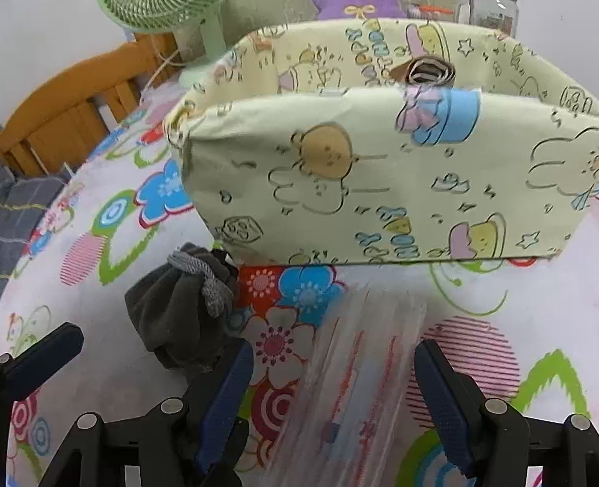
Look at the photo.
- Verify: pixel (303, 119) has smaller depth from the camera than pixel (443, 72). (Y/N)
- Y.
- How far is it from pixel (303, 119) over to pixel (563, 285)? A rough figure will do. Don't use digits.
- Seventeen centimetres.
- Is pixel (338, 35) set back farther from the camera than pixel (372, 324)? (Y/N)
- Y.
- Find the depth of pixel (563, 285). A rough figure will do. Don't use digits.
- Thirteen centimetres.
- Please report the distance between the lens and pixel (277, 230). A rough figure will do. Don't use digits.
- Fourteen centimetres.
